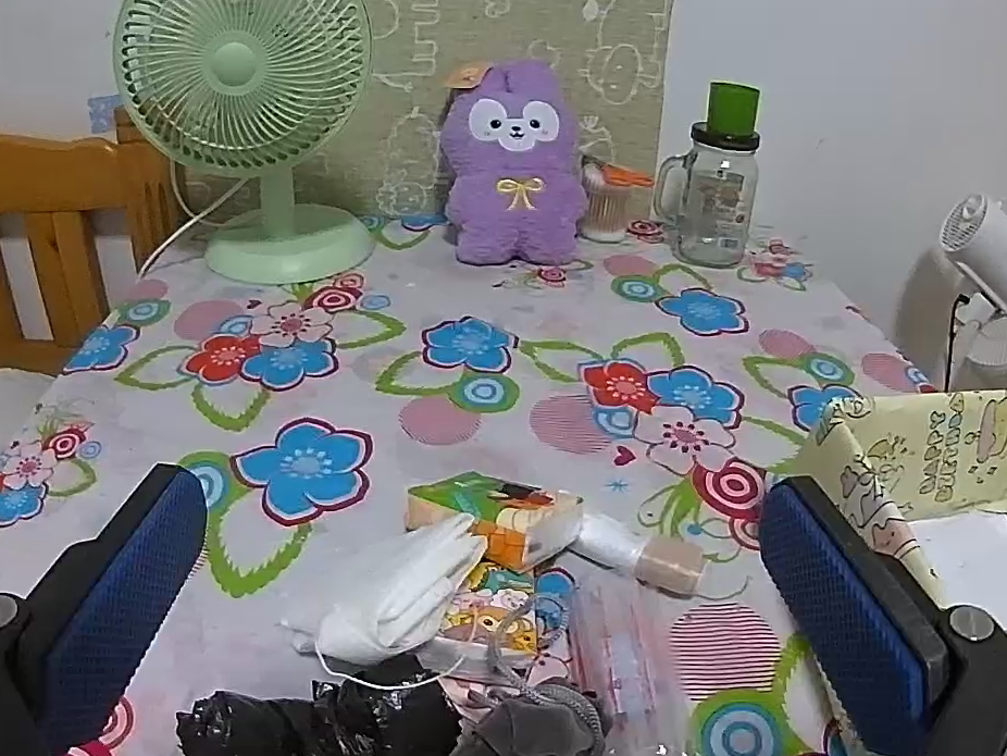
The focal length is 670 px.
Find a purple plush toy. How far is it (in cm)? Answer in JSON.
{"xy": [513, 168], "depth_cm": 64.4}
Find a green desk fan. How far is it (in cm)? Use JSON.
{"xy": [245, 86], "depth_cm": 48.6}
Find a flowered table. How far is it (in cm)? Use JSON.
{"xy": [364, 369], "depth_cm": 48.6}
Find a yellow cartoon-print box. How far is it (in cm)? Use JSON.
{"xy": [941, 456], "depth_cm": 29.6}
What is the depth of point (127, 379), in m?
0.451
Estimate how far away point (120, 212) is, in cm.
74.1
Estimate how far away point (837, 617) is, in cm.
7.7
